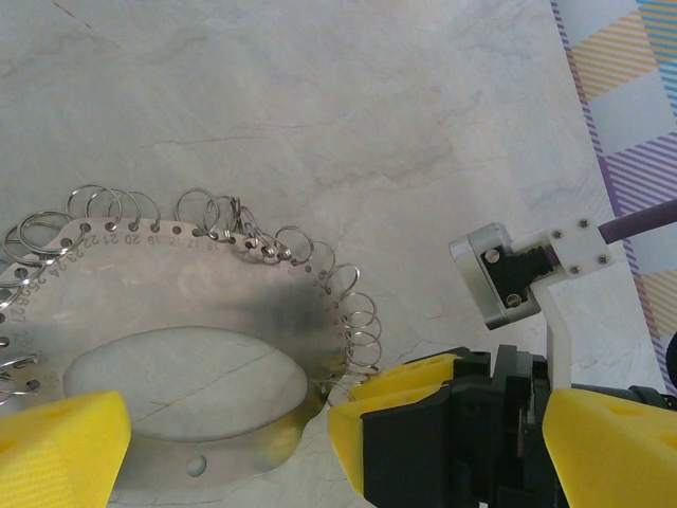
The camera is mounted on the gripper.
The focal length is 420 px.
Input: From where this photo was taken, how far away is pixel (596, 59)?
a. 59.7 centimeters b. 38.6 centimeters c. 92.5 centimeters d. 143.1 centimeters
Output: a
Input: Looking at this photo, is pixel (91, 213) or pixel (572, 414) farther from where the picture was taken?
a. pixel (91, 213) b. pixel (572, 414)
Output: a
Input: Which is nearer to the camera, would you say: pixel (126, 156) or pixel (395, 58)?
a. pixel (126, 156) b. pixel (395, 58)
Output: a
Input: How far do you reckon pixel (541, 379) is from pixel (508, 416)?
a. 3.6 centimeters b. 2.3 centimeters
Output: a
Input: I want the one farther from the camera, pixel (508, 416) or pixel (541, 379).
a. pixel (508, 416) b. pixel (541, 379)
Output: b
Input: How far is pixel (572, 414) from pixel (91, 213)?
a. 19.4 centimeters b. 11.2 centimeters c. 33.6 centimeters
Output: a
